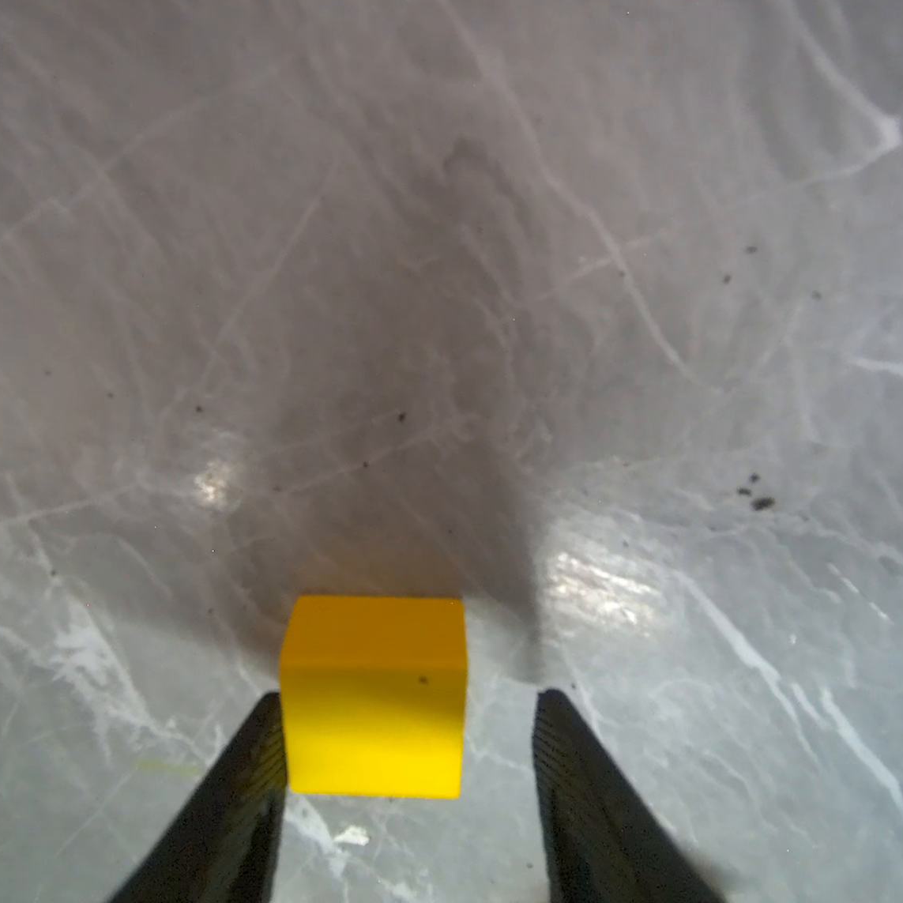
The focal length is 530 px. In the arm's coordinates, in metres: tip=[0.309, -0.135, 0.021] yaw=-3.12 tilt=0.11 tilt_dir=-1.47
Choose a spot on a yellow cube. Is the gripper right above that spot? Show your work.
Yellow cube: at (372, 654)
Going straight down, the gripper lands at: (409, 727)
Offset right in the image ≈ -0.006 m
Offset up in the image ≈ 0.017 m
Image right, in the arm's axes = (cos(yaw), sin(yaw)) = (cos(-3.12), sin(-3.12)) = (-1.000, -0.022)
Image up, in the arm's axes = (-sin(yaw), cos(yaw)) = (0.022, -1.000)
Move = offset right × image right + offset up × image up = -0.006 × (-1.000, -0.022) + 0.017 × (0.022, -1.000) = (0.006, -0.017) m
New position = tip + move = (0.309, -0.135) + (0.006, -0.017) = (0.315, -0.152) m
Length of the move = √(0.006² + (-0.017)²) = 0.018 m
Lined up (within 0.02 m)? 0.018 < 0.02, so yes
